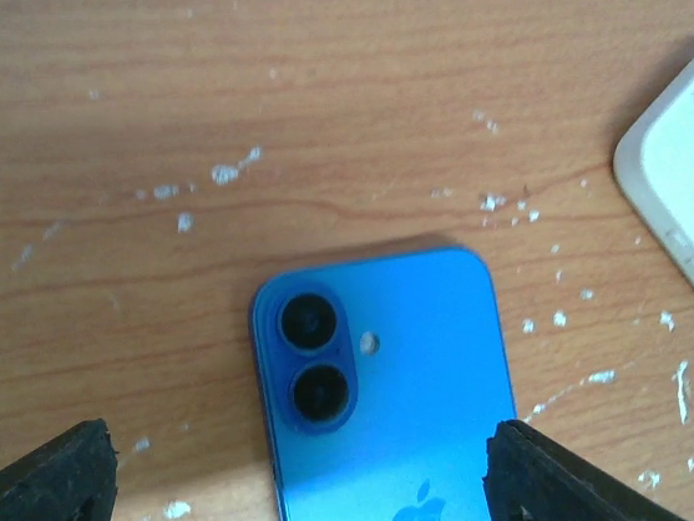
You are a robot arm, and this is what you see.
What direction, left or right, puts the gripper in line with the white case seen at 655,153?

right

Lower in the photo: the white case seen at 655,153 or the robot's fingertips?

the robot's fingertips

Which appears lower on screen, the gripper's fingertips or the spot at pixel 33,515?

the spot at pixel 33,515

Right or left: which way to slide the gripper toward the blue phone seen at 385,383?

right

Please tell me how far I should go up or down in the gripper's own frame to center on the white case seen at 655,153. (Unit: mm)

up by 40 mm

